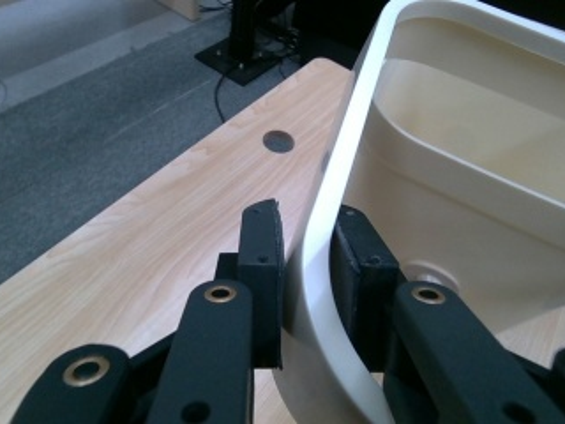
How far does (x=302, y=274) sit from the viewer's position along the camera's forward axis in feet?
0.265

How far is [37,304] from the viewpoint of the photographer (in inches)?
15.51

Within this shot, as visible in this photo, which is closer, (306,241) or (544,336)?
(306,241)

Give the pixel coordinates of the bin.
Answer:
(511, 177)

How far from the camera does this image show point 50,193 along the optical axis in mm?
1240

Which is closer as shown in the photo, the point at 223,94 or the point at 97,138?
the point at 97,138

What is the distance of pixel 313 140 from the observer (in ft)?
1.990

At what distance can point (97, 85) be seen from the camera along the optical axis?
62.08 inches

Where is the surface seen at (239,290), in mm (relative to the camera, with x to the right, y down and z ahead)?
(-8, 15, 72)

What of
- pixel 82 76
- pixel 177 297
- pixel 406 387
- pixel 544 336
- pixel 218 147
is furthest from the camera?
pixel 82 76

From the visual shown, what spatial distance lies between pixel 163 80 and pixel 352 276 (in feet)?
5.805

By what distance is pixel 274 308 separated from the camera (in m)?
0.078

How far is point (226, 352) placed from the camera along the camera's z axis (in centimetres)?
5.7

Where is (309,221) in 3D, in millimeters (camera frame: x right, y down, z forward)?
(6, 2, 89)

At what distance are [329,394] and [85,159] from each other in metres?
1.473

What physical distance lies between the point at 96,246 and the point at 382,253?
0.437m

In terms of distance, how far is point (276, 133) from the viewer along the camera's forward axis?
0.604 meters

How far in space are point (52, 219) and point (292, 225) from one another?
1008 mm
